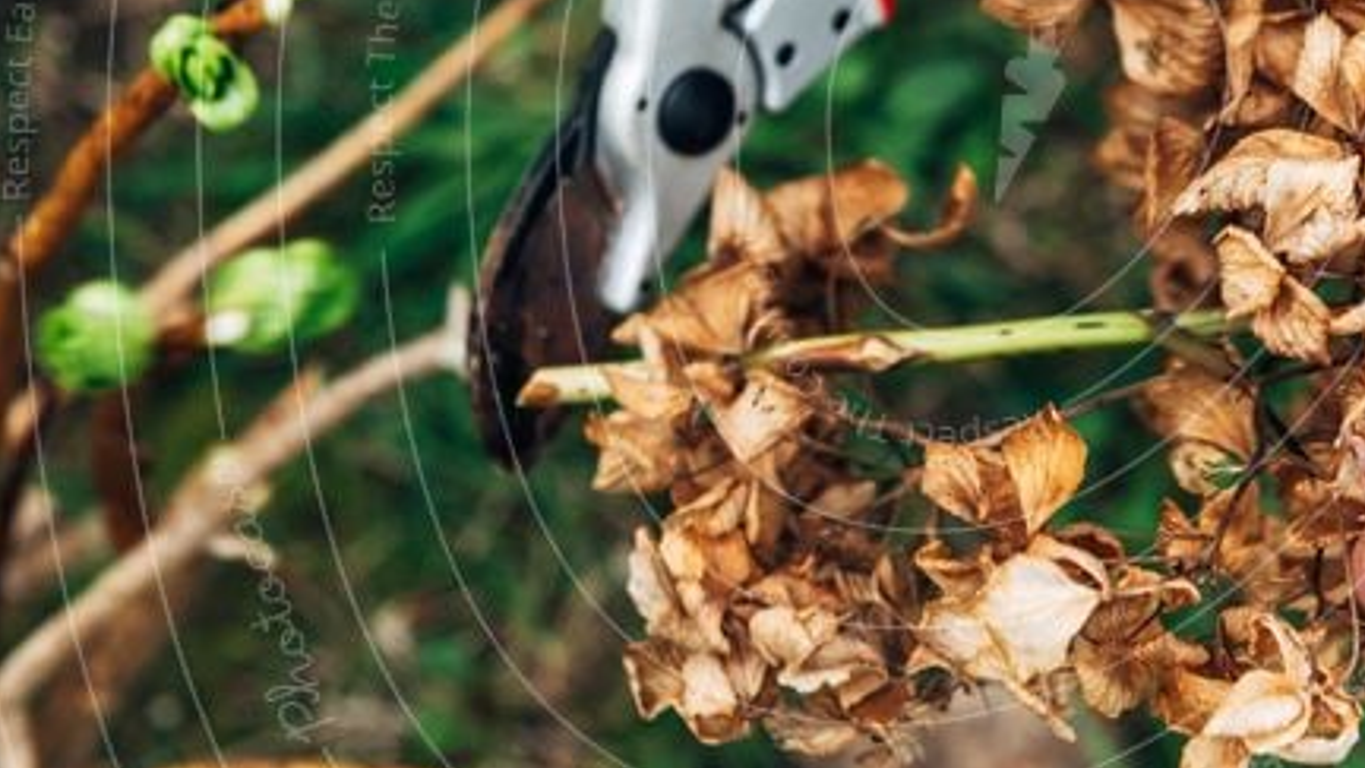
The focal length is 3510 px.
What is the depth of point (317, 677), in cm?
76.8
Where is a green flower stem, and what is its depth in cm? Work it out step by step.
Pixel: (917, 346)
Edge pixels: (519, 396), (1233, 320)
Apparent size = √((1233 − 519)² + (396 − 320)²) = 718 px
True size ≈ 10.9 cm
Depth = focal length × true size / apparent size = 3510 × 10.9 / 718 = 53.3 cm
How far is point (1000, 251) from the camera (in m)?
0.800
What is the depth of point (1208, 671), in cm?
50.8
